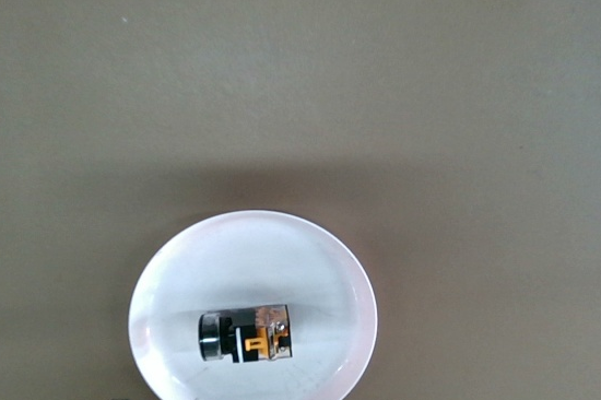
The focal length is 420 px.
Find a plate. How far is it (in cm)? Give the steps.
Pixel: (243, 258)
Endpoints: (129, 322), (376, 322)
Span in pixels = 376 - 129 = 247 px
True span ≈ 18.5 cm
Distance = focal length · true span / span in pixels = 420 · 18.5 / 247 = 31.5 cm
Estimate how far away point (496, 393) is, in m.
0.376
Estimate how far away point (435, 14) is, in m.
0.280
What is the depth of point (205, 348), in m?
0.303
